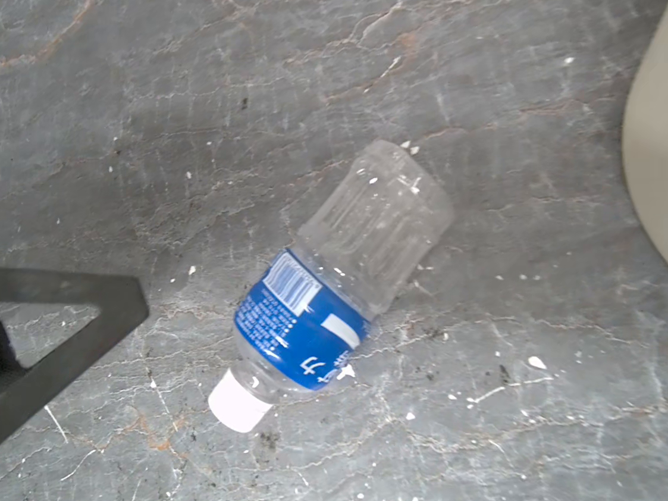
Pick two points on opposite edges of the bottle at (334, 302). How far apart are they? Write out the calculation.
Actual size: about 5.9 cm
Edge pixels: (275, 257), (368, 328)
Size in pixels = sqrt((368 - 275)^2 + (328 - 257)^2) = 117 px
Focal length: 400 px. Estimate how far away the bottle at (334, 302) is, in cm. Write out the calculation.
Distance = focal length * actual size / size in pixels = 400 * 5.9 / 117 = 20.2 cm
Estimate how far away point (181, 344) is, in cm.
27.6
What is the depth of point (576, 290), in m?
0.226
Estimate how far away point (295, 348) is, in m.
0.194
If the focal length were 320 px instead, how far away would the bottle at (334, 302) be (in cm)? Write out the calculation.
Distance = focal length * actual size / size in pixels = 320 * 5.9 / 117 = 16.1 cm
